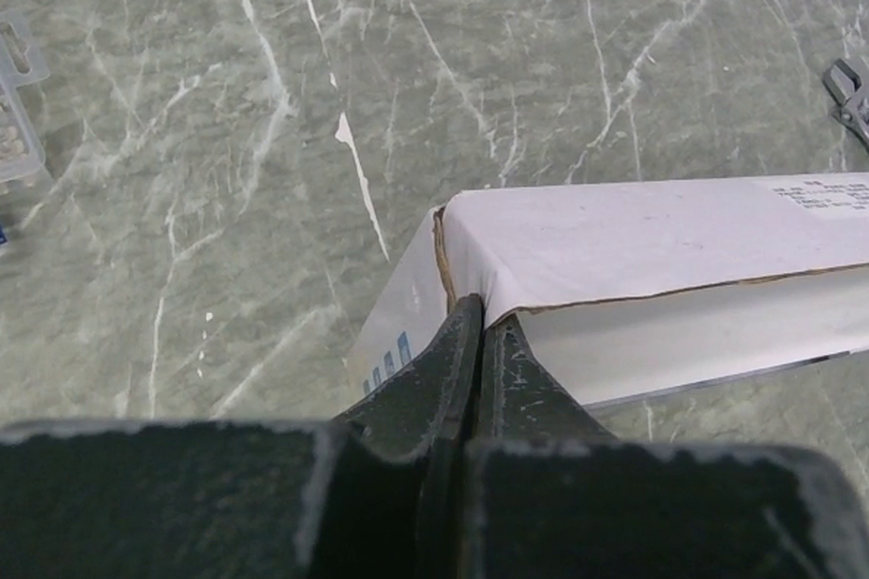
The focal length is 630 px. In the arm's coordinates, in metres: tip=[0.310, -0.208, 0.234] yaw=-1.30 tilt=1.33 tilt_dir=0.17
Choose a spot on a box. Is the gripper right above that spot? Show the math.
Box: at (683, 282)
Spot straight below the gripper: (349, 430)
Error right in the picture ~ 0.045 m
Error up in the picture ~ 0.009 m
Picture right, in the arm's axes = (cos(yaw), sin(yaw)) = (cos(-1.30), sin(-1.30)) = (0.267, -0.964)
Picture up, in the arm's axes = (-sin(yaw), cos(yaw)) = (0.964, 0.267)
Move = error right * picture right + error up * picture up = 0.045 * (0.267, -0.964) + 0.009 * (0.964, 0.267) = (0.021, -0.041) m
Goal = tip + move = (0.310, -0.208) + (0.021, -0.041) = (0.331, -0.249) m
Length of the move = sqrt(0.021**2 + (-0.041)**2) = 0.046 m
Lined up (within 0.02 m)? 0.046 >= 0.02, so no
